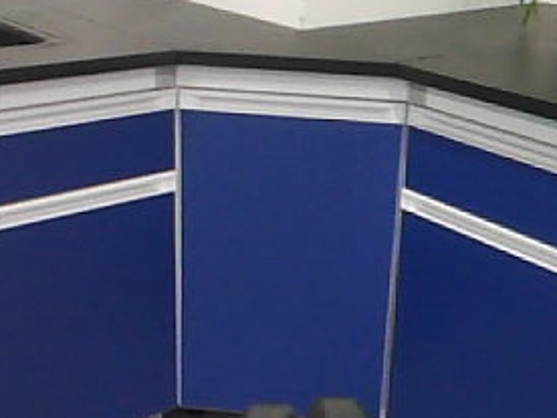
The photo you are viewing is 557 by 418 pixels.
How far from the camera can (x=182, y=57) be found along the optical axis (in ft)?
5.32

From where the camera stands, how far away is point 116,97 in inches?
62.33

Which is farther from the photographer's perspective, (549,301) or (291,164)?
(291,164)

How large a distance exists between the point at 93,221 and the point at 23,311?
0.17 metres

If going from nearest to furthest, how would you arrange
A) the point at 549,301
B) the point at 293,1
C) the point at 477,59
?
the point at 549,301 < the point at 477,59 < the point at 293,1

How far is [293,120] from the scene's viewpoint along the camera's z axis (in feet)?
5.39

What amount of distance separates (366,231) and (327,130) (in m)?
0.19

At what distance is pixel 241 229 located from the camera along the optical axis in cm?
163.4

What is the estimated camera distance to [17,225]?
1.45 m

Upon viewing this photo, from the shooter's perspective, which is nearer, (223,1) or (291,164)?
(291,164)

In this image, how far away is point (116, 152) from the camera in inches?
59.77

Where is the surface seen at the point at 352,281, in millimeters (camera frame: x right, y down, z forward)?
(128, 127, 1733)

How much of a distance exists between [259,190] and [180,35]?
0.31 m

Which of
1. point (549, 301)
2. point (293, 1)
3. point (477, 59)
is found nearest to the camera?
point (549, 301)

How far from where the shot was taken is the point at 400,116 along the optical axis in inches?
63.78

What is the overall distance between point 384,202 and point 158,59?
1.443ft

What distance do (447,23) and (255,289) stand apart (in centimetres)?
66.1

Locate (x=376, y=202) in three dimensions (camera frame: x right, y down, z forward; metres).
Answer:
(0.165, -0.010, 1.677)

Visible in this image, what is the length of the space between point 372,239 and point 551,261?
0.35 metres

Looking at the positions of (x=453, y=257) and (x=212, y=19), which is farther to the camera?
(x=212, y=19)

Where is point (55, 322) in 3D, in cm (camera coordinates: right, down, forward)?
(-34.5, 17.5, 155.7)

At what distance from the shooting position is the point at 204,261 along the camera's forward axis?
1.67 metres

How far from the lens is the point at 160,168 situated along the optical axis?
5.147ft
